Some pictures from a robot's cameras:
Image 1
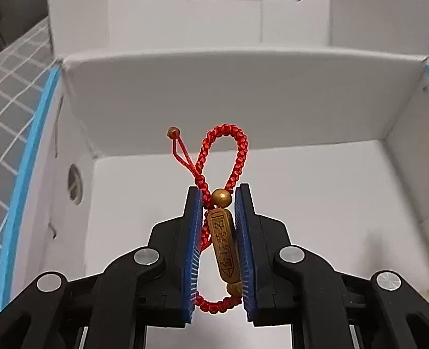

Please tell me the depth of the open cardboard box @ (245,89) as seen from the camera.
249 millimetres
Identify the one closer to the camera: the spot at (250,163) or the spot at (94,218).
the spot at (94,218)
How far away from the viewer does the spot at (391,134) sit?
317 millimetres
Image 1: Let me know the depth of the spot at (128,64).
217 millimetres
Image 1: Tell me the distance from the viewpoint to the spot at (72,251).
223 millimetres
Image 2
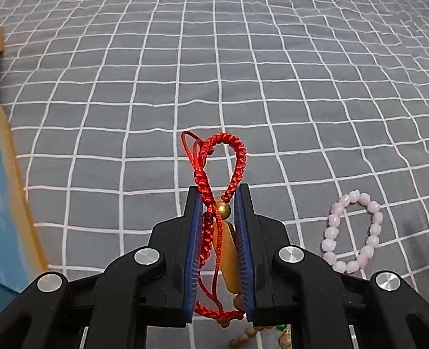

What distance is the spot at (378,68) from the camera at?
401 millimetres
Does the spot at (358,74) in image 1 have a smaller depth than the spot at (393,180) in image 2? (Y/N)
Y
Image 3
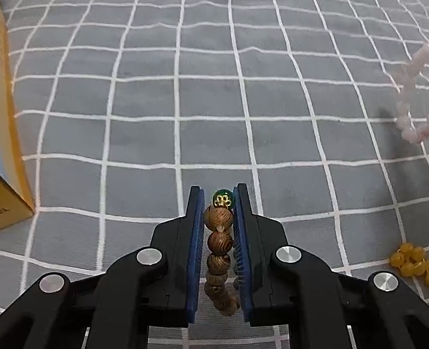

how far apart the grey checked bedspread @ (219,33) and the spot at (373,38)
168 millimetres
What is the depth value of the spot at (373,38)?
279 millimetres
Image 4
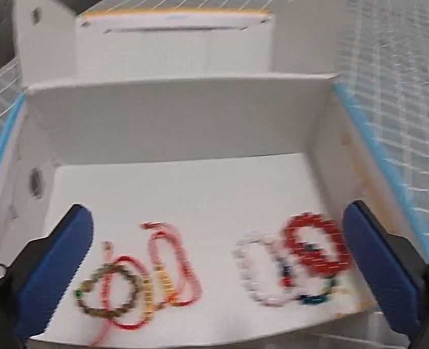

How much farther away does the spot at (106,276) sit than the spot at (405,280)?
211 millimetres
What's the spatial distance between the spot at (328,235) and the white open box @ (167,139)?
207 millimetres
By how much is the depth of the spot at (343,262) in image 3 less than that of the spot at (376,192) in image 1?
119 millimetres
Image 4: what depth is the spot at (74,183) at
346 millimetres
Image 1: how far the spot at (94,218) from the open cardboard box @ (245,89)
174 millimetres
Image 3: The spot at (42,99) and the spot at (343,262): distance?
240 millimetres
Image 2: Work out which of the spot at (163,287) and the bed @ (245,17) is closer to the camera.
the spot at (163,287)
